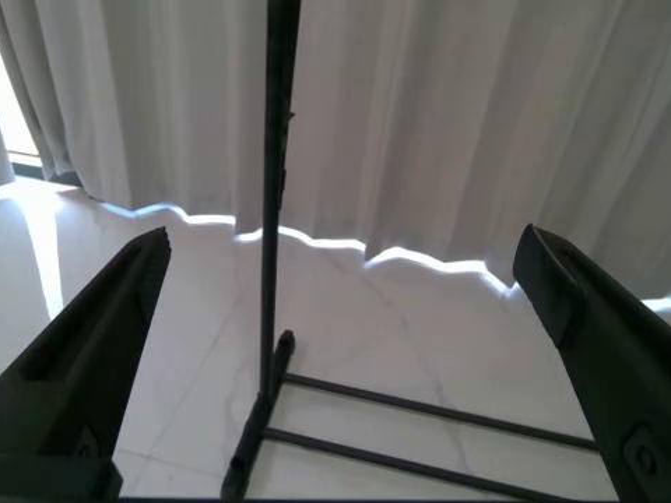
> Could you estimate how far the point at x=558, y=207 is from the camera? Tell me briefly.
The depth of the point at x=558, y=207 is 127 centimetres.
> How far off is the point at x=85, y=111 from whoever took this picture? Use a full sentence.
In camera coordinates, the point at x=85, y=111 has a depth of 133 centimetres.
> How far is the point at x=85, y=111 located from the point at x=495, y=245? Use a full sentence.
In the real scene, the point at x=85, y=111 and the point at x=495, y=245 are separated by 130 centimetres, point to point.
